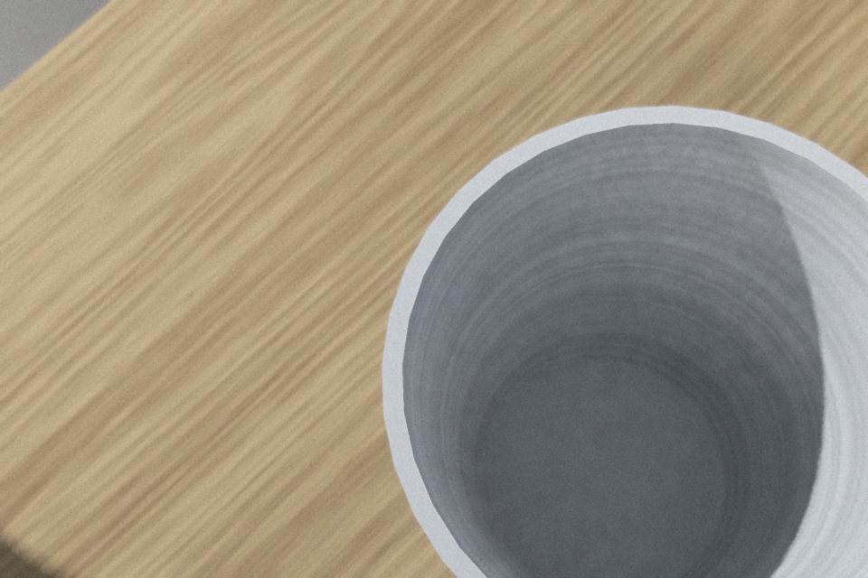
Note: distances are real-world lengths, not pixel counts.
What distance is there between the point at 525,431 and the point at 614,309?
4.0 cm

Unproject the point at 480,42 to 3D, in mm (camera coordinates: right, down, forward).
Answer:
(12, -65, 303)

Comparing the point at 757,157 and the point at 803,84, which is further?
the point at 803,84

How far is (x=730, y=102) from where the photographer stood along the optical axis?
0.295 m

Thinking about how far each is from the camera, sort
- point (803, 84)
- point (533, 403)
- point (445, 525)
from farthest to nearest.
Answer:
point (803, 84)
point (533, 403)
point (445, 525)

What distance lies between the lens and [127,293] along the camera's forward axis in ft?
0.933

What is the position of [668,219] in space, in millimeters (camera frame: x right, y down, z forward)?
(42, -13, 208)

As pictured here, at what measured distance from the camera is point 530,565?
258mm

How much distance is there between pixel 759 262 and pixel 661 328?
0.146 feet

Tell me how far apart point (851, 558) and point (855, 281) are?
4.5 cm

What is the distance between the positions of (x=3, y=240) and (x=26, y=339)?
0.089ft

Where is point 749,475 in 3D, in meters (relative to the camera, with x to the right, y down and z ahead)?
(0.068, 0.040, 0.247)

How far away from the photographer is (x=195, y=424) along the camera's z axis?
10.78 inches

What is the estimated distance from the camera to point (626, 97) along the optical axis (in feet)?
0.973

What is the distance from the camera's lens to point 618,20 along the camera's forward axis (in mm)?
304

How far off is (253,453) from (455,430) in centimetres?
6.9

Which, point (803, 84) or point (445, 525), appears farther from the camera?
point (803, 84)

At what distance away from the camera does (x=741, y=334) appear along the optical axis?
9.06 inches

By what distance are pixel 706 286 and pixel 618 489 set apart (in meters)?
0.060

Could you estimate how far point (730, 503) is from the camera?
256mm

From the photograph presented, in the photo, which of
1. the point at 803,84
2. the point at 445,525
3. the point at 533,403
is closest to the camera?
the point at 445,525

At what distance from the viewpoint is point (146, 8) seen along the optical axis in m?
0.309

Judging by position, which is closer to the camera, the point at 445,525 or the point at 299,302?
the point at 445,525
